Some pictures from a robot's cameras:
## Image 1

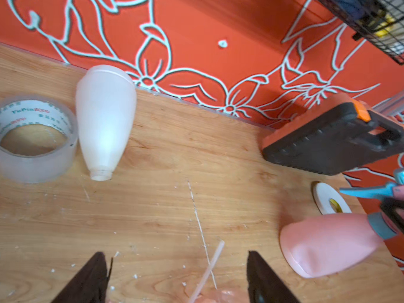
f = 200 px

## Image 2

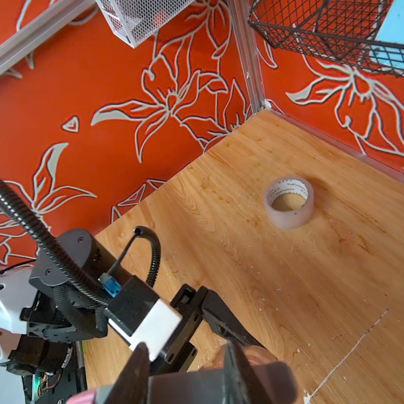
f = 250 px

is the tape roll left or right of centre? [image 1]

Left.

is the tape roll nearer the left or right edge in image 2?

Right.

